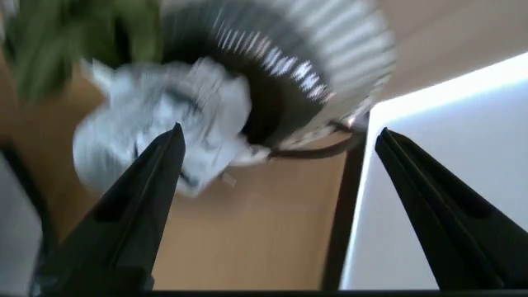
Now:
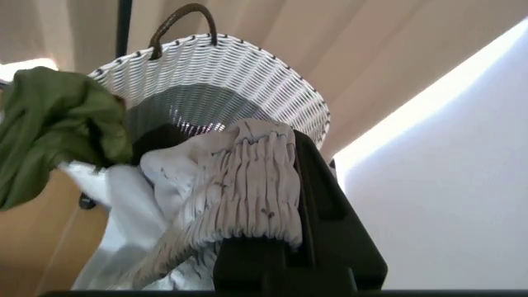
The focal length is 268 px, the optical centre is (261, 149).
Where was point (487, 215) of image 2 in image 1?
[524, 221]
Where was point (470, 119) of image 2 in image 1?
out of view
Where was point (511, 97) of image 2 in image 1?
out of view
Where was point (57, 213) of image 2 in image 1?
[88, 110]
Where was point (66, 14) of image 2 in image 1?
out of view
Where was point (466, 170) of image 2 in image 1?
[523, 169]
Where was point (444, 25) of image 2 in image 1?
out of view
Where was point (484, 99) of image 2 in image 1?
out of view
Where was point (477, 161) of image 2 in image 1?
out of view
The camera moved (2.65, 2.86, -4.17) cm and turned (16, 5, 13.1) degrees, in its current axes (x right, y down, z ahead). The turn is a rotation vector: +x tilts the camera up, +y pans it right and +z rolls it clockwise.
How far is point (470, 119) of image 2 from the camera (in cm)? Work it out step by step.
In image 1: out of view, so can't triangulate
Estimated depth ≈ 61.0 cm
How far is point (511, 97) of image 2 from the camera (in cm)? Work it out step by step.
In image 1: out of view, so can't triangulate
Estimated depth ≈ 55.2 cm
